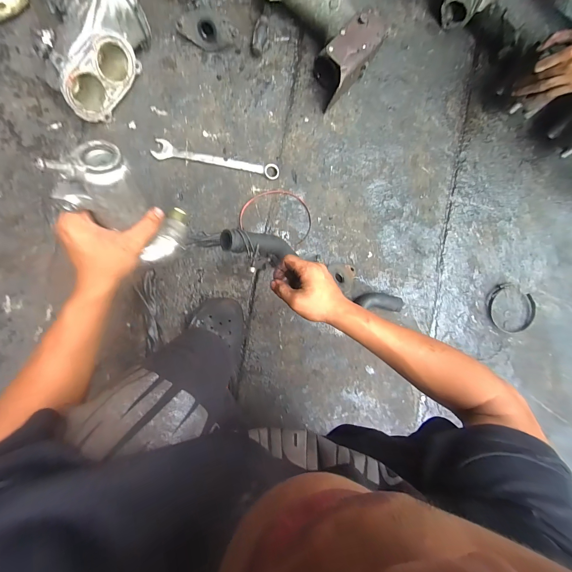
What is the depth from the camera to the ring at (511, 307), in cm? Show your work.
Opposite edges: (510, 282), (510, 333)
Real size parallel to the image plane ≈ 12.5 cm
Apparent size = 333 − 282 = 51 px
Focal length ≈ 290 px
Distance = focal length × real size / apparent size = 290 × 12.5 / 51 = 71.1 cm
